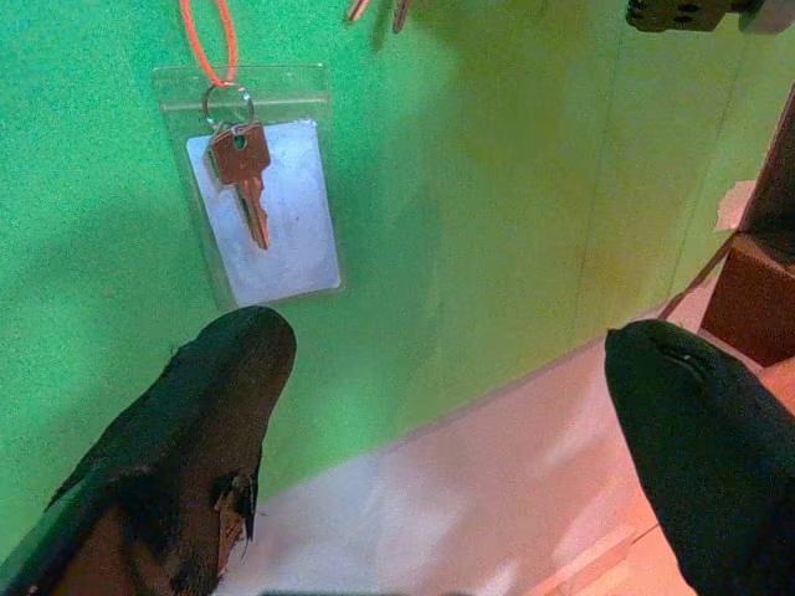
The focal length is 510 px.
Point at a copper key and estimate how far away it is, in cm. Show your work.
Location: (241, 155)
Edges: (233, 125), (264, 248)
Apparent size = √((264 − 233)² + (248 − 125)²) = 127 px
Real size ≈ 4.9 cm
Depth = focal length × real size / apparent size = 510 × 4.9 / 127 = 19.7 cm
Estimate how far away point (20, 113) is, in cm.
15.6
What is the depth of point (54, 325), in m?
0.193
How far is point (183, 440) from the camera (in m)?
0.062
